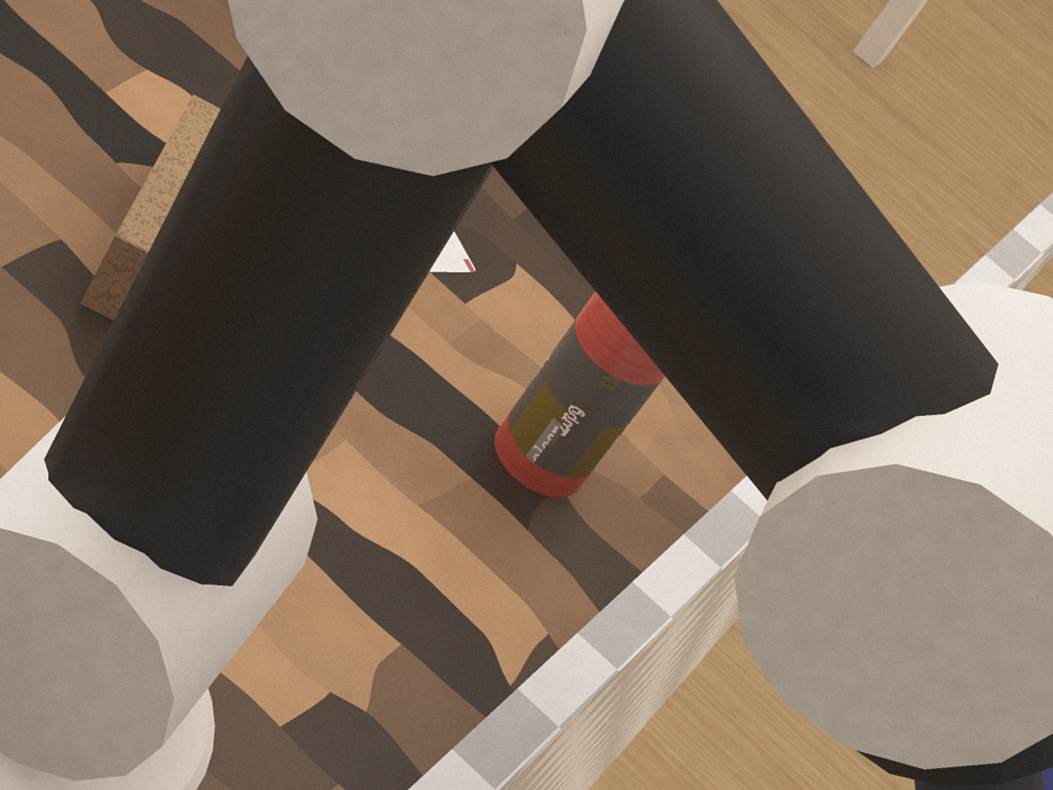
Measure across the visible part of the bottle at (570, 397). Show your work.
Real span ~ 5.0 cm
Endpoints: (537, 372), (620, 434)
Span in the image = sqrt((620 - 537)**2 + (434 - 372)**2) = 104 px
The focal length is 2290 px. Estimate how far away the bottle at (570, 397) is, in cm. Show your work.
Distance = focal length * real span / span in the image = 2290 * 5.0 / 104 = 110.1 cm
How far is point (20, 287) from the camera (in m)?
1.044
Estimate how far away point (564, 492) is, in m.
1.125
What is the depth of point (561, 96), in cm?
59.1
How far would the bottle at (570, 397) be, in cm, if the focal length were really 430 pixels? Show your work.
Distance = focal length * real span / span in the image = 430 * 5.0 / 104 = 20.7 cm
